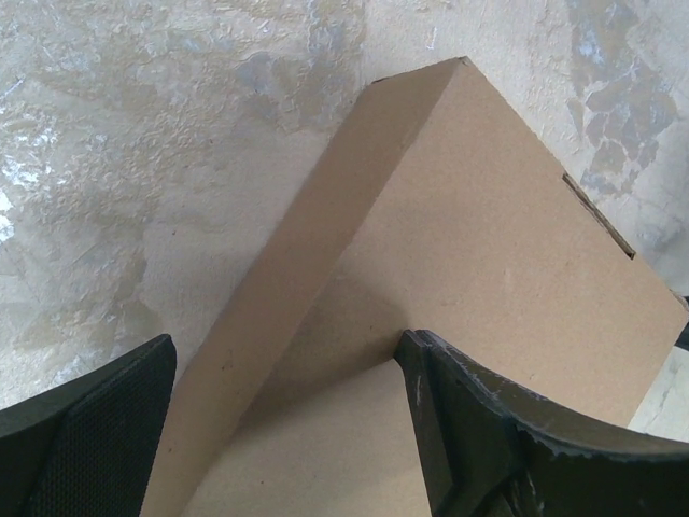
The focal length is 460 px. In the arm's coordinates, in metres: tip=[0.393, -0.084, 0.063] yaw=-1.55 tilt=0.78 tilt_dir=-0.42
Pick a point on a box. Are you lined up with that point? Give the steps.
Box: at (441, 236)
Spot straight below the gripper: (295, 338)
Gap right in the image ≈ 0.046 m
Gap up in the image ≈ 0.033 m
Image right, in the arm's axes = (cos(yaw), sin(yaw)) = (cos(-1.55), sin(-1.55)) = (0.021, -1.000)
Image up, in the arm's axes = (-sin(yaw), cos(yaw)) = (1.000, 0.021)
Move = gap right · image right + gap up · image up = 0.046 · (0.021, -1.000) + 0.033 · (1.000, 0.021) = (0.034, -0.045) m
New position = tip + move = (0.393, -0.084) + (0.034, -0.045) = (0.427, -0.129) m
Length of the move = √(0.034² + (-0.045)²) = 0.056 m
Lined up (within 0.02 m)? 0.056 ≥ 0.02, so no
